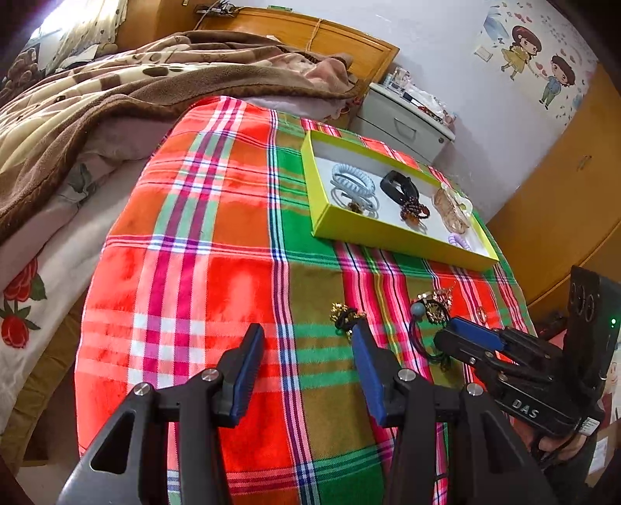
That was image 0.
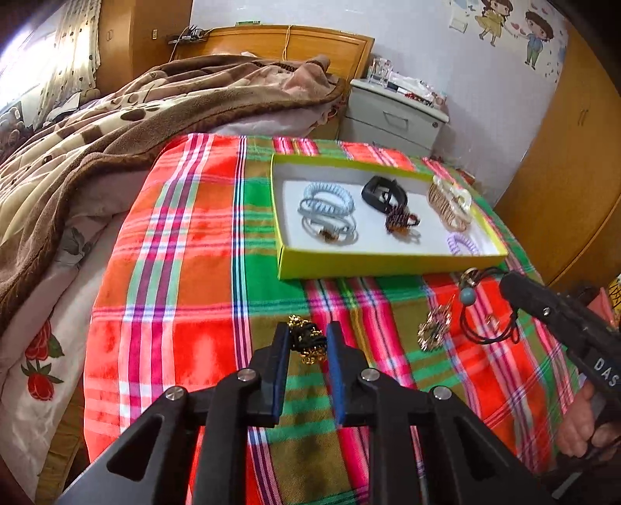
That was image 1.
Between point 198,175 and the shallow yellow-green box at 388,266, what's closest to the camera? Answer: shallow yellow-green box at 388,266
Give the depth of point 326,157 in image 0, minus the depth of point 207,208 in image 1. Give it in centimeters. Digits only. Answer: 6.4
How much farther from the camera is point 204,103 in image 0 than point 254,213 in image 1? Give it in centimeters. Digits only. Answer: 5.1
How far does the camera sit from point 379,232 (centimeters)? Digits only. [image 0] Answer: 19.2
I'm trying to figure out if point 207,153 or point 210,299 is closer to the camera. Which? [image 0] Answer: point 210,299
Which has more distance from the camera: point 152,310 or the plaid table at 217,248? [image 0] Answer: plaid table at 217,248
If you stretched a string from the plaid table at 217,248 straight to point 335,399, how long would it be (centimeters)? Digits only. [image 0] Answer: 12.0
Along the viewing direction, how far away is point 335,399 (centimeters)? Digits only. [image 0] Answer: 12.3
